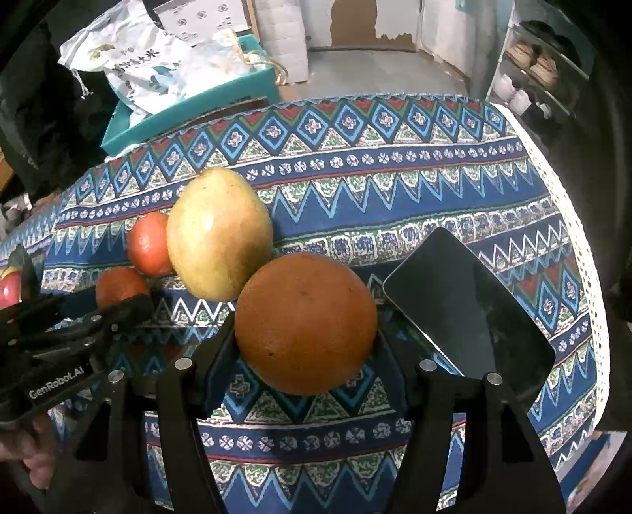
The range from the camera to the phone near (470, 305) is 13.7 cm.
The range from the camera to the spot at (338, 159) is 19.7 cm.
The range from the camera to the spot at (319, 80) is 90.4 cm.
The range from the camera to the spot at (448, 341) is 13.1 cm.
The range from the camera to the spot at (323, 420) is 12.6 cm.
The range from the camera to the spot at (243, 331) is 9.1 cm.
